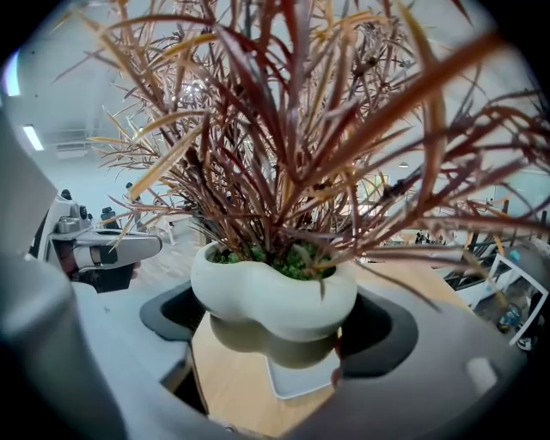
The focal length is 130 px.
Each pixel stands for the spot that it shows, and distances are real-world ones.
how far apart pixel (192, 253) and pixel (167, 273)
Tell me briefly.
About 72 centimeters, straight-line.

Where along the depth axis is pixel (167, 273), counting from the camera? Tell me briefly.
Close to 174 centimeters.

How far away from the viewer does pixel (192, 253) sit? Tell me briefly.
242 centimeters, roughly.

